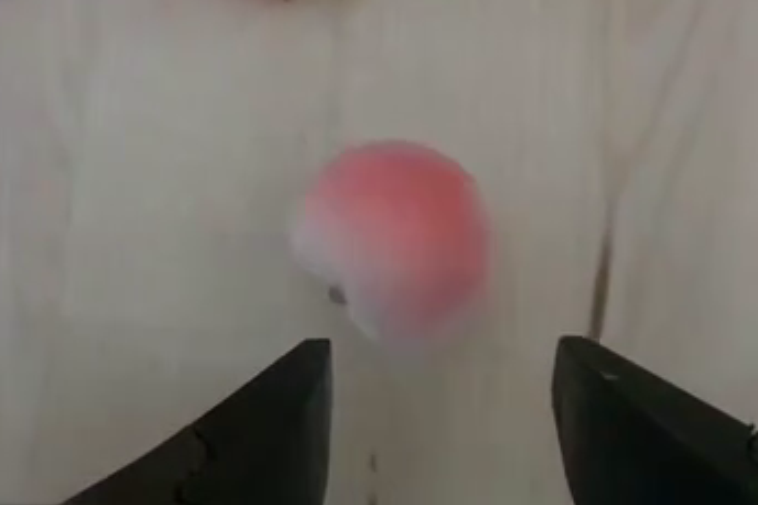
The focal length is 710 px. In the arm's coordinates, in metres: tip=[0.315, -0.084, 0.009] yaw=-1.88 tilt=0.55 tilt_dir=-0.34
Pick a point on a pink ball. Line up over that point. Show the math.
Pink ball: pixel (392, 238)
Going straight down, the gripper lands at: (417, 375)
Offset right in the image ≈ -0.006 m
Offset up in the image ≈ 0.019 m
Image right, in the arm's axes = (cos(yaw), sin(yaw)) = (cos(-1.88), sin(-1.88)) = (-0.304, -0.953)
Image up, in the arm's axes = (-sin(yaw), cos(yaw)) = (0.953, -0.304)
Move = offset right · image right + offset up · image up = -0.006 · (-0.304, -0.953) + 0.019 · (0.953, -0.304) = (0.020, 0.000) m
Goal = tip + move = (0.315, -0.084) + (0.020, 0.000) = (0.335, -0.084) m
Distance to move = √(0.020² + 0.000²) = 0.02000 m
Lined up before the move (within 0.02 m)? 0.02000 ≥ 0.02, so no
